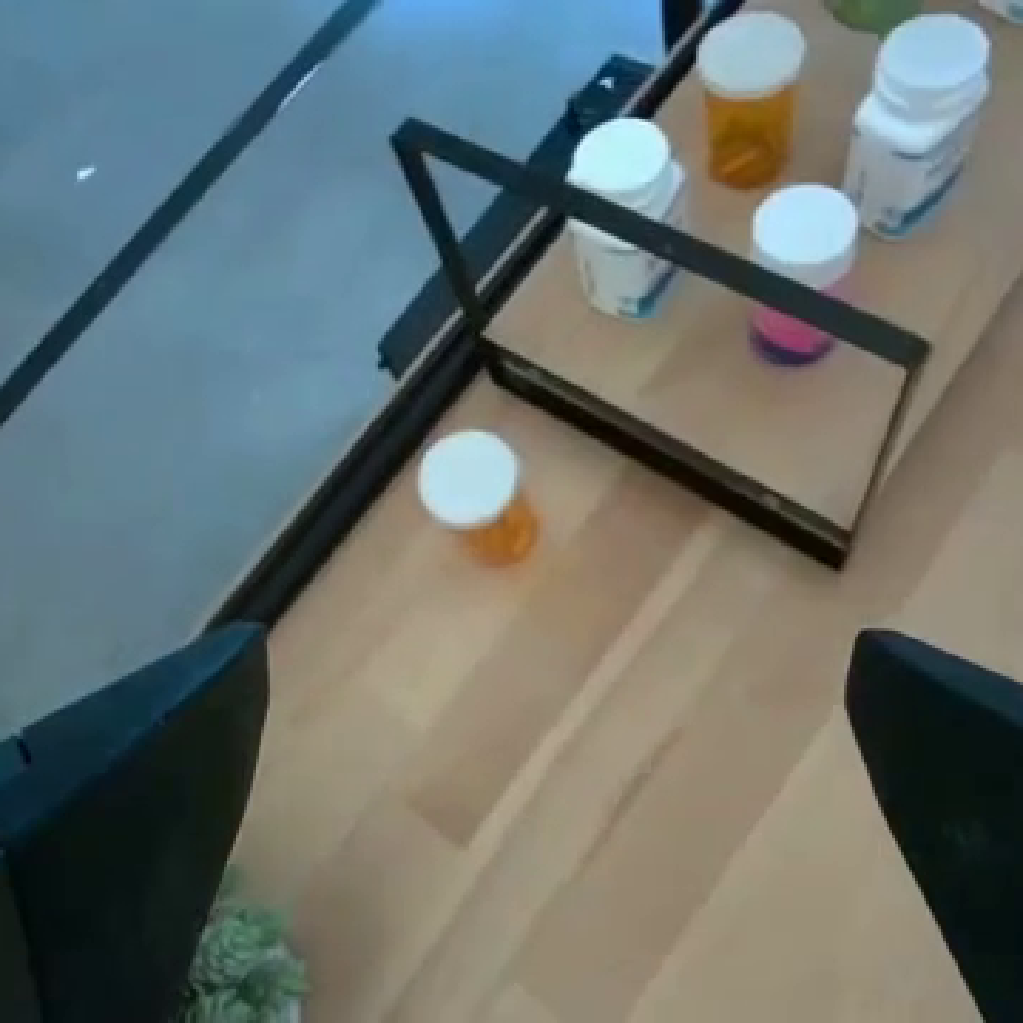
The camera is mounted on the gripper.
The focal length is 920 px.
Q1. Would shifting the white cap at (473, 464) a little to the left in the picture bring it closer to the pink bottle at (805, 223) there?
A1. no

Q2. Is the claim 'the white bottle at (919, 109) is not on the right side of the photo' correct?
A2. no

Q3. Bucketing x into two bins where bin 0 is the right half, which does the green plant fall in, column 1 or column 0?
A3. column 1

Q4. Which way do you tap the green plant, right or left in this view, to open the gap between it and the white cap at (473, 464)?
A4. left

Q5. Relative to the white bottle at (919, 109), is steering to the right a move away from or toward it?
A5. toward

